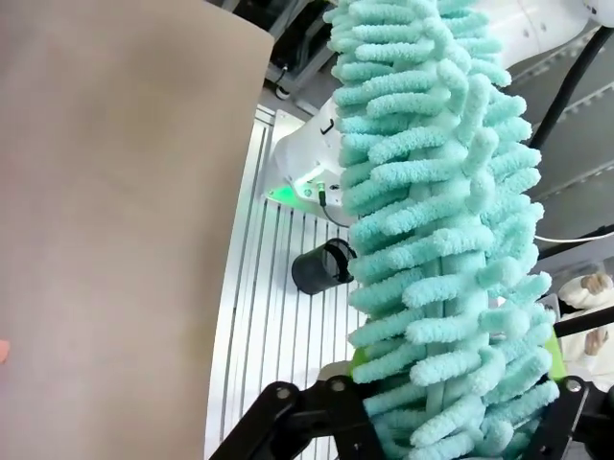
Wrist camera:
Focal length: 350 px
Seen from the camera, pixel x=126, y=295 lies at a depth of 242 millimeters.
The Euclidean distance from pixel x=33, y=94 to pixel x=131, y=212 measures 134 millimeters.
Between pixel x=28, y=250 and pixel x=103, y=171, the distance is 90 millimeters.
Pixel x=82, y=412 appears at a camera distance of 200 millimeters.
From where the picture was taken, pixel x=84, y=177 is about 229 millimeters away.
